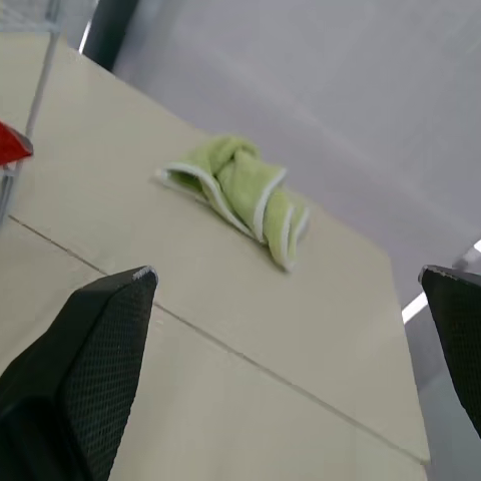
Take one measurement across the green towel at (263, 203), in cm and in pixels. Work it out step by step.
Actual size ≈ 17.3 cm
Opposite edges: (191, 152), (303, 231)
Size in pixels = √((303 - 191)² + (231 - 152)²) = 137 px
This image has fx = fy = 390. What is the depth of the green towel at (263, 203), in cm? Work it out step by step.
Distance from the camera = focal length · actual size / size in pixels = 390 · 17.3 / 137 = 49.2 cm
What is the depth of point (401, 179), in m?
0.772
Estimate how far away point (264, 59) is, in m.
0.746
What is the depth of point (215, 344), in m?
0.338
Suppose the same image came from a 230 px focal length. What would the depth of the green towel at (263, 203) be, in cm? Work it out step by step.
Distance from the camera = focal length · actual size / size in pixels = 230 · 17.3 / 137 = 29.0 cm
